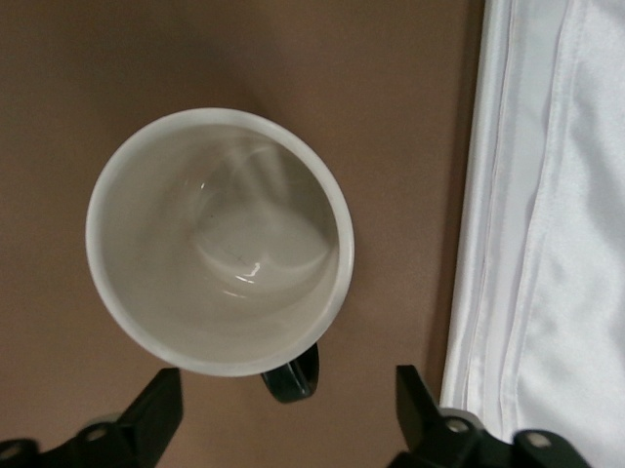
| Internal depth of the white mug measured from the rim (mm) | 77 |
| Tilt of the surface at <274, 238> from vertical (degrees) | 89 |
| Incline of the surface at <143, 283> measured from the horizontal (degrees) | 85 |
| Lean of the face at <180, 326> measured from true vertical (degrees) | 4 |
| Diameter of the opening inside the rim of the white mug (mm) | 85 |
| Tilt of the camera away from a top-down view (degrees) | 10 |
